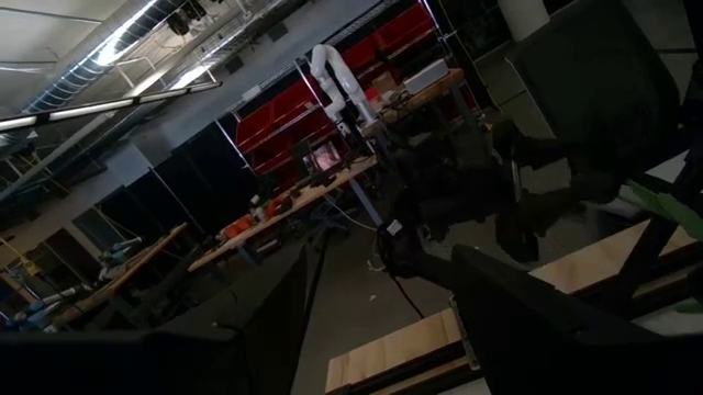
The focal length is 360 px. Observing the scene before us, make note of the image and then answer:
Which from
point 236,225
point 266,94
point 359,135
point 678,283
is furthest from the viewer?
point 266,94

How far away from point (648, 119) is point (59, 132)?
5.151 metres

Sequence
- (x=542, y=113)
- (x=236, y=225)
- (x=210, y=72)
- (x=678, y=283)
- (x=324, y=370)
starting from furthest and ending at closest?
(x=210, y=72)
(x=236, y=225)
(x=324, y=370)
(x=542, y=113)
(x=678, y=283)

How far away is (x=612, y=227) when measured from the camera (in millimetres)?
990

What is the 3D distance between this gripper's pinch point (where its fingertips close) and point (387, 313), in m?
2.253

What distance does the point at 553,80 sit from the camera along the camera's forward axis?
1153 mm

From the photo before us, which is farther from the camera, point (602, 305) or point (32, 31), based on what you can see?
point (32, 31)

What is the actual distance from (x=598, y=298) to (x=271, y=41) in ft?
15.697

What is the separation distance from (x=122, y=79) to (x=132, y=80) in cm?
9.6

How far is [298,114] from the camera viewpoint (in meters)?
3.603

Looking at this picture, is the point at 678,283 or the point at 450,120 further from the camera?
the point at 450,120

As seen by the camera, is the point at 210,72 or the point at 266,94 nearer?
the point at 266,94

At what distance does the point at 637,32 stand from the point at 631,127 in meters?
0.319

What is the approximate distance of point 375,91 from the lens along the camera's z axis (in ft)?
9.433

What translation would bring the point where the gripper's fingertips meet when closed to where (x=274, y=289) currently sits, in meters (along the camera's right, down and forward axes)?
(-0.027, -0.001, -0.036)

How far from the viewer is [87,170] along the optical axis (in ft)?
14.886

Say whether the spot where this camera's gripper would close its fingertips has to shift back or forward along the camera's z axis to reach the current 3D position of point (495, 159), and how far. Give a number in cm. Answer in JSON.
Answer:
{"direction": "forward", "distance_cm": 31.1}

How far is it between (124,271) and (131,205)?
1.722 metres

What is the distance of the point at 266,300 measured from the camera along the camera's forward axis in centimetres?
6.9

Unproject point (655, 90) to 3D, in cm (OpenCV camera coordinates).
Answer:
(103.6, -38.0, 120.9)

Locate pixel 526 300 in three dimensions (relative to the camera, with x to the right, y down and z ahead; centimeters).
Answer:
(3.4, 2.0, 7.0)

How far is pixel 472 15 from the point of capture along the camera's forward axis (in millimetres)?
4656

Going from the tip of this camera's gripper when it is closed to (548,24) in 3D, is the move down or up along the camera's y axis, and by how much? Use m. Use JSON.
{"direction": "up", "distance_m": 0.604}

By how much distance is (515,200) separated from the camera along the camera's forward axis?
409 millimetres

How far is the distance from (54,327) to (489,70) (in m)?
5.420

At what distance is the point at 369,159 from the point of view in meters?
2.631

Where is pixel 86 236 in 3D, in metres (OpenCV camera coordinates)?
(-3.440, 0.457, 4.525)
